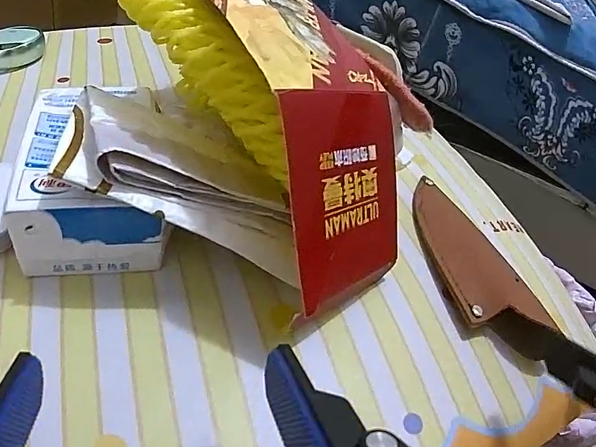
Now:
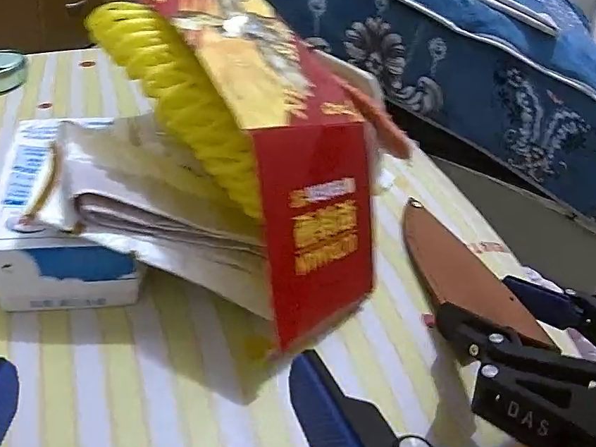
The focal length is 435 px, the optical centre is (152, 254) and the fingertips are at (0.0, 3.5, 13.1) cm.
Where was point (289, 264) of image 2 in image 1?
[317, 226]
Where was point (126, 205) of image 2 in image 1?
[152, 164]
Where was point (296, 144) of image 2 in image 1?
[323, 108]
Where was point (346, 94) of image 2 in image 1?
[368, 66]
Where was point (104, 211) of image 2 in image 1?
[131, 170]
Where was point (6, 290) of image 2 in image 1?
[28, 254]
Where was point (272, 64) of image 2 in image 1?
[297, 31]
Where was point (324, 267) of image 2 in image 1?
[349, 232]
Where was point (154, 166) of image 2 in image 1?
[177, 132]
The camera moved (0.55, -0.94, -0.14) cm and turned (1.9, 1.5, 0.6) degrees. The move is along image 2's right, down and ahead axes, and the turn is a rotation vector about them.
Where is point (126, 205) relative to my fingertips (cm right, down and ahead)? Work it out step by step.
Match in image 1: (152, 164)
Lens distortion: small
With the camera's turn undone = (152, 164) rotated by (-1.9, -1.5, -0.6) degrees = (140, 179)
Shift in y = 179 - 205 = -26 px
Pixels from centre = 179 - 254 = -75 px
Depth = (focal length * move down - pixels from centre * move ahead) / shift = (435 * (-0.94) - (-75) * (-0.14)) / (-26) = (-408.9 - 10.5) / (-26) = -419.4 / (-26) = 16.1 cm
Right of the camera = (x - centre x) * depth / focal length = (126 - 152) * 16.1 / 435 = -1.0 cm
Down from the camera = (y - centre y) * depth / focal length = (205 - 254) * 16.1 / 435 = -1.8 cm
From the fingertips = (right, down, depth) - fingertips = (-1.0, -1.8, 16.1) - (0.0, 3.5, 13.1) = (-1.0, -5.3, 3.0) cm
Between the fingers? no
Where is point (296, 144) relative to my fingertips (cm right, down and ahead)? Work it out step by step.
Match in image 1: (323, 108)
Lens distortion: too large to triangulate
Depth ~ 14.8 cm
Right of the camera ~ 5.2 cm
Down from the camera ~ -4.0 cm
From the fingertips = (right, down, depth) - fingertips = (5.2, -4.0, 14.8) - (0.0, 3.5, 13.1) = (5.2, -7.5, 1.7) cm
Between the fingers? no
